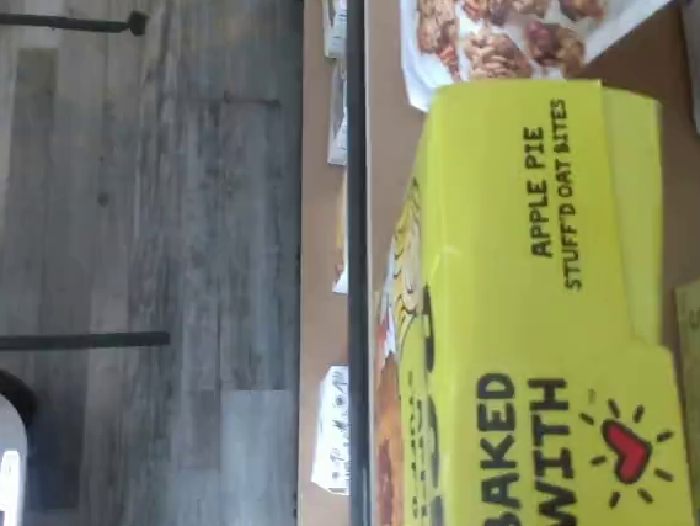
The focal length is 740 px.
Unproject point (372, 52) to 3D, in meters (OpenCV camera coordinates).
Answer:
(0.010, -0.092, 0.327)

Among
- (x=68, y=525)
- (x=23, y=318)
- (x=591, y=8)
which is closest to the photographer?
(x=591, y=8)

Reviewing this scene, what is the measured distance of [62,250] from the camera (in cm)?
101.7

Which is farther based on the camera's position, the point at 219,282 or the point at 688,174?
the point at 219,282

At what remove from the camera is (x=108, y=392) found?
0.97 metres

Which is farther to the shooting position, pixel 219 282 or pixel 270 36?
pixel 270 36

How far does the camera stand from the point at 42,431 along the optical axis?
953mm

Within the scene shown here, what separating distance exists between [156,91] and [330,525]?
2.137 ft

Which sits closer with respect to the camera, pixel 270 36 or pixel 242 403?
pixel 242 403

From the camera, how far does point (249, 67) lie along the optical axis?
112.0cm

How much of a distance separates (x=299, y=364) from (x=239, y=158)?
0.33 m

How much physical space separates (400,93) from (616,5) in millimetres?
122

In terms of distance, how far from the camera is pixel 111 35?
111.1cm

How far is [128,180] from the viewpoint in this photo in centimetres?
105.3

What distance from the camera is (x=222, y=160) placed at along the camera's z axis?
107.7cm

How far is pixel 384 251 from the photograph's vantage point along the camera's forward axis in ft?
1.00

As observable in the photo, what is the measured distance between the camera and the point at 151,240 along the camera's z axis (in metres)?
1.03

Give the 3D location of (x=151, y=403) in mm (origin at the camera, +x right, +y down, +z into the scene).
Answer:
(-260, 184, 976)

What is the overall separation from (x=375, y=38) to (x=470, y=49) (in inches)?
2.74

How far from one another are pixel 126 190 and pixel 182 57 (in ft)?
0.73

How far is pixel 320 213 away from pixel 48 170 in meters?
0.39

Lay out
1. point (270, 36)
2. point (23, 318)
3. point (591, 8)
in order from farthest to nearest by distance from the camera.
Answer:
point (270, 36) → point (23, 318) → point (591, 8)

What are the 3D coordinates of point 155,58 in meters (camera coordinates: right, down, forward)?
(-0.285, -0.299, 1.107)
